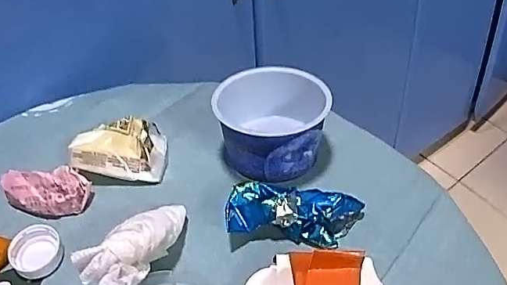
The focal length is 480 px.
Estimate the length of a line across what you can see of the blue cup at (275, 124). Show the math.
Actual span ≈ 6.9 cm
Edges: (220, 124), (323, 124)
Span in the image = 323 - 220 = 103 px
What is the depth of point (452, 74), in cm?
107.9
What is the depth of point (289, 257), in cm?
27.8
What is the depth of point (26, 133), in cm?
41.6
